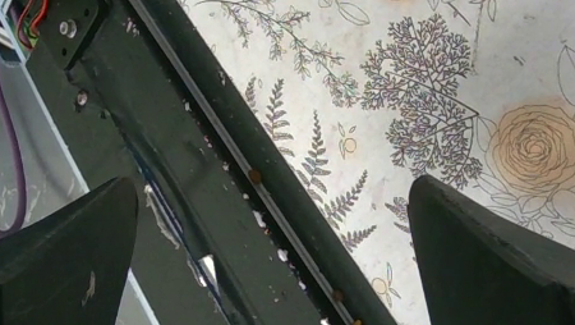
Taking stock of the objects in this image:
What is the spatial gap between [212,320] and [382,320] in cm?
11.5

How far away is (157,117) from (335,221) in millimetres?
149

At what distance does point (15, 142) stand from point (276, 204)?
262mm

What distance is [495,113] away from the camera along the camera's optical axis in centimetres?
24.7

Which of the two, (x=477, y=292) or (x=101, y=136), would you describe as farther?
(x=101, y=136)

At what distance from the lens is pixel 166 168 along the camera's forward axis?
1.220ft

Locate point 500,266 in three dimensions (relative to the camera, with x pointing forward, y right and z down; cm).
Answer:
(9.1, 3.4, 1.7)

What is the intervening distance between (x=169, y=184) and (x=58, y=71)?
0.149 meters

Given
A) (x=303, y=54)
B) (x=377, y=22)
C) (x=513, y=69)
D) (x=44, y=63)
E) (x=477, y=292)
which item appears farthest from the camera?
(x=44, y=63)

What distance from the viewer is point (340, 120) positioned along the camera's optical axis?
0.959 ft

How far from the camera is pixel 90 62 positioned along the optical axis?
1.342 feet

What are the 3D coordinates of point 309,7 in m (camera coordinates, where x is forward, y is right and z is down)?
(0.297, 0.012, -0.085)

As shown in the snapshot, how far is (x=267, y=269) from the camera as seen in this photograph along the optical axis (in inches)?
12.95

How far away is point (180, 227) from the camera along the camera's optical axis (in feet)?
1.204

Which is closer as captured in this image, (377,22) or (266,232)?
(377,22)

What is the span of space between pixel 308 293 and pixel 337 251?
0.099 ft

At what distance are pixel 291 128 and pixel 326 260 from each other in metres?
0.075

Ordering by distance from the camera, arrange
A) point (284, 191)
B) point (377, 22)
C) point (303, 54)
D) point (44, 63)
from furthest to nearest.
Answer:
point (44, 63), point (284, 191), point (303, 54), point (377, 22)

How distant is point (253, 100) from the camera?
324 millimetres

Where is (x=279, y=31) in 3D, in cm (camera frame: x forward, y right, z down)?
(30.9, -0.5, -7.4)

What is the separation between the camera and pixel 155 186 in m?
0.376

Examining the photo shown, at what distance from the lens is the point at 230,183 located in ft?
1.118
